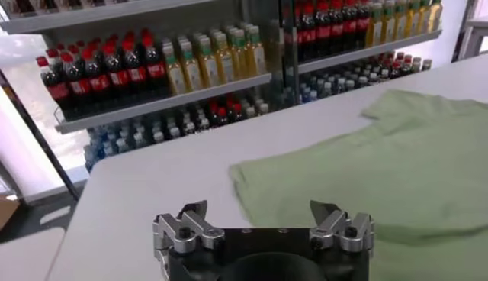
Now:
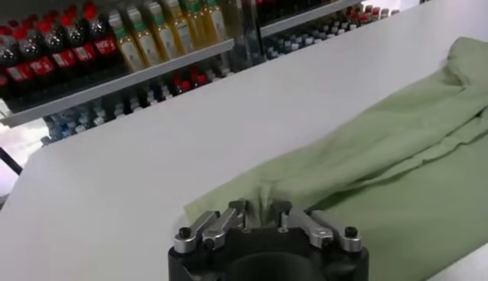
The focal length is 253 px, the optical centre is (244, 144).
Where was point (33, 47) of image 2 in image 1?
[96, 66]
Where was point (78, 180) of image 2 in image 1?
[138, 193]
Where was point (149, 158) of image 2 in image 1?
[204, 181]
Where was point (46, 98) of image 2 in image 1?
[96, 110]
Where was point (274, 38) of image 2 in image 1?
[307, 75]
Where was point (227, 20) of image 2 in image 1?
[267, 56]
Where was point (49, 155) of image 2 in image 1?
[109, 166]
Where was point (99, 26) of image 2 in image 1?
[154, 52]
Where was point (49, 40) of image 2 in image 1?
[109, 60]
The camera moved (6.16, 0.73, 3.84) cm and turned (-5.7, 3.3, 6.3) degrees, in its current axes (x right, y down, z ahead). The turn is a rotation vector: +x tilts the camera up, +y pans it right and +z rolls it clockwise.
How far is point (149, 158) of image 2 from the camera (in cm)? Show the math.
In image 1: (204, 181)
Lens distortion: small
Without the rotation = (204, 181) rotated by (5.7, -3.3, -6.3) degrees = (192, 161)
Disparity in x = 192 - 149 = 43 px
Pixels from centre = 192 - 244 = -52 px
Depth = (focal length × move right - pixels from centre × move ahead) / disparity = (253 × 6.16 - (-52) × 3.84) / 43 = (1558.48 - (-199.68)) / 43 = 1758.16 / 43 = 40.9 cm
